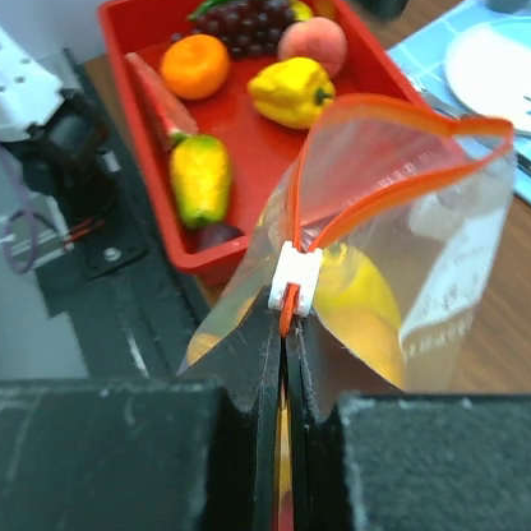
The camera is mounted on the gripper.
> Can the hand, opened 2 in, get around the orange at (194, 69)? (yes/no)
No
> How far into the scene is the orange at (194, 69), counting from the camera (inches)?
About 23.8 in
> Estimate how far the orange at (194, 69) lies from the red tray at (141, 21) in the physical scene. [inches]
About 5.8 in
